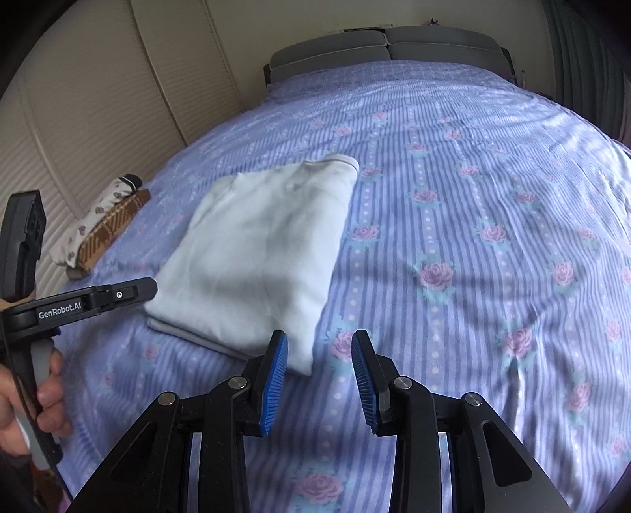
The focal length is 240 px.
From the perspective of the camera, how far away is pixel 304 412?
4.53 inches

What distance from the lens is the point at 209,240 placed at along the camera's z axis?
195 millimetres

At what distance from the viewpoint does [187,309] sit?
16.1 cm

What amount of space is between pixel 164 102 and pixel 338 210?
173.8cm

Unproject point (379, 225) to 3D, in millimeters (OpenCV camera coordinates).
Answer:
(47, -36, 182)

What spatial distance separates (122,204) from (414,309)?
56.9cm

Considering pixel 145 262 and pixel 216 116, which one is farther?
pixel 216 116

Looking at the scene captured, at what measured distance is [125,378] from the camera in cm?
14.7

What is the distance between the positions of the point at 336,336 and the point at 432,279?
69 mm

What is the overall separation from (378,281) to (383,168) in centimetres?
13.7

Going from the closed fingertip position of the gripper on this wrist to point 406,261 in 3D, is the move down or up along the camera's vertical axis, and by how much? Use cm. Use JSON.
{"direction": "up", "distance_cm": 4.3}

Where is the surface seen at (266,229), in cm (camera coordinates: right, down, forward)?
(-4.1, -3.2, 18.4)

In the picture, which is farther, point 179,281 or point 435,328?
point 179,281

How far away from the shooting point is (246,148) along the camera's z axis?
1.240 ft

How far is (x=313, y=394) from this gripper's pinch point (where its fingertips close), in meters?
0.032

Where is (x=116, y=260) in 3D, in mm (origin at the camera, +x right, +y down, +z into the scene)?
(-329, -18, 292)

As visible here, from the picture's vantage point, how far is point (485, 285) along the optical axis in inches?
4.95

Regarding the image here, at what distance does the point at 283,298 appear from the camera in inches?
5.52

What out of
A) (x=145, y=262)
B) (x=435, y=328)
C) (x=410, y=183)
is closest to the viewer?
(x=435, y=328)

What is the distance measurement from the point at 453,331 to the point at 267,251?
13.0 cm

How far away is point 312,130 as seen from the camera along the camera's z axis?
337 millimetres

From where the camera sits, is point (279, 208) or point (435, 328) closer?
point (435, 328)

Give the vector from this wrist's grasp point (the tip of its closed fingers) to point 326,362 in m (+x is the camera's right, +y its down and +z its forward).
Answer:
(0.003, 0.014, 0.001)

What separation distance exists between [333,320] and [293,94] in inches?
52.32

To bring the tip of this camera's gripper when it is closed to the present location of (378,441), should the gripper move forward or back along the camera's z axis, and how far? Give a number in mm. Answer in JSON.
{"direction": "back", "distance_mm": 34}

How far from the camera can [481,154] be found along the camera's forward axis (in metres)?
0.203

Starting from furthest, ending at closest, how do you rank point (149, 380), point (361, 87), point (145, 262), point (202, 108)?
point (202, 108)
point (361, 87)
point (145, 262)
point (149, 380)
